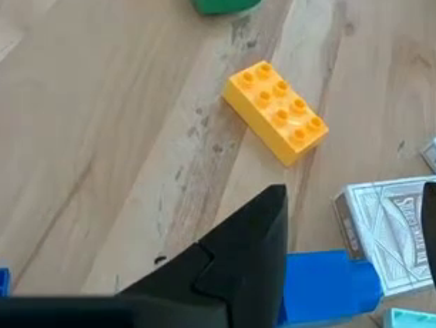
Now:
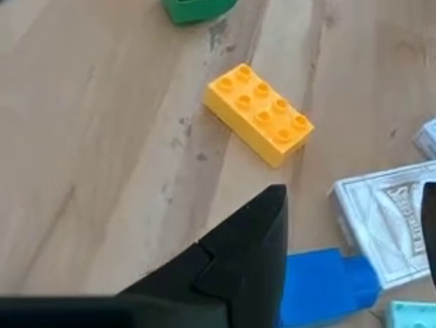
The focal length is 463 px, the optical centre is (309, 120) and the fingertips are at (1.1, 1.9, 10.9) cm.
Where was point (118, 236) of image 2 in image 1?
[132, 216]
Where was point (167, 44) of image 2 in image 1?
[190, 33]
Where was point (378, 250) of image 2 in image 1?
[382, 256]
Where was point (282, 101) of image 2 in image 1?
[300, 102]
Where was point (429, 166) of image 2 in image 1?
[435, 179]
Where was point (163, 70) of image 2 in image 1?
[184, 59]
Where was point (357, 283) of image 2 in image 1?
[361, 287]
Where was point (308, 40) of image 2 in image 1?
[327, 44]
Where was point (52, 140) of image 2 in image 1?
[72, 115]
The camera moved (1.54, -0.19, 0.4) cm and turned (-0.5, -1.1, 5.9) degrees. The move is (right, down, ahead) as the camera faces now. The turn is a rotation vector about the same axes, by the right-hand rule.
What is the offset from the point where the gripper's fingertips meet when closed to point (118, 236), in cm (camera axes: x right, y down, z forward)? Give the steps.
Match in image 1: (132, 216)
Lens distortion: small
Without the rotation = (132, 216) rotated by (0.5, 1.1, -5.9) degrees = (153, 228)
Parallax in x = 153 − 118 = 35 px
Pixels from centre = 153 − 309 = -156 px
Depth = (focal length × move right − pixels from centre × move ahead) ÷ parallax = (463 × 1.54 − (-156) × 0.4) ÷ 35 = (713.02 − (-62.4)) ÷ 35 = 775.42 ÷ 35 = 22.2 cm
Right of the camera = (x − centre x) × depth ÷ focal length = (118 − 309) × 22.2 ÷ 463 = -9.2 cm
Down from the camera = (y − centre y) × depth ÷ focal length = (236 − 120) × 22.2 ÷ 463 = 5.6 cm
Offset = (right, down, depth) − fingertips = (-9.2, 5.6, 22.2) − (1.1, 1.9, 10.9) = (-10.3, 3.7, 11.3) cm
If I closed now, would that point be between the fingertips? no
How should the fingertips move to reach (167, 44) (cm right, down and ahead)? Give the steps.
Match in image 1: (190, 33)
Lens distortion: small
Without the rotation = (190, 33) rotated by (0.5, 1.1, -5.9) degrees = (191, 41)
Parallax in x = 191 − 167 = 24 px
Pixels from centre = 191 − 309 = -118 px
Depth = (focal length × move right − pixels from centre × move ahead) ÷ parallax = (463 × 1.54 − (-118) × 0.4) ÷ 24 = (713.02 − (-47.2)) ÷ 24 = 760.22 ÷ 24 = 31.7 cm
Right of the camera = (x − centre x) × depth ÷ focal length = (167 − 309) × 31.7 ÷ 463 = -9.7 cm
Down from the camera = (y − centre y) × depth ÷ focal length = (44 − 120) × 31.7 ÷ 463 = -5.2 cm
Offset = (right, down, depth) − fingertips = (-9.7, -5.2, 31.7) − (1.1, 1.9, 10.9) = (-10.8, -7.1, 20.8) cm
If I closed now, would that point be between the fingertips? no
